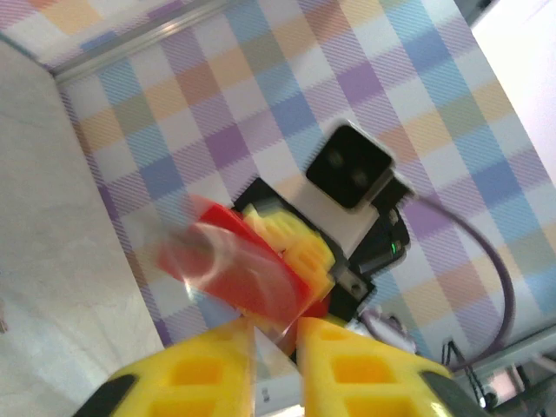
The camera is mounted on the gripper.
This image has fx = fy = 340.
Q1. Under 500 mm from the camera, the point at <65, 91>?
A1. no

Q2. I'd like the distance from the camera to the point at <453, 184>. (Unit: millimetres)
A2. roughly 789 mm

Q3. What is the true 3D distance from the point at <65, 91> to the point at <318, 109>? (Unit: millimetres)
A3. roughly 632 mm

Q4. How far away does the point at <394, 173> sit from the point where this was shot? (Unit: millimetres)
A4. roughly 196 mm

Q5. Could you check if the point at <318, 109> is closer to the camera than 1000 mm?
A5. yes

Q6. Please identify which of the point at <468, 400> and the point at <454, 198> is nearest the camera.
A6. the point at <468, 400>

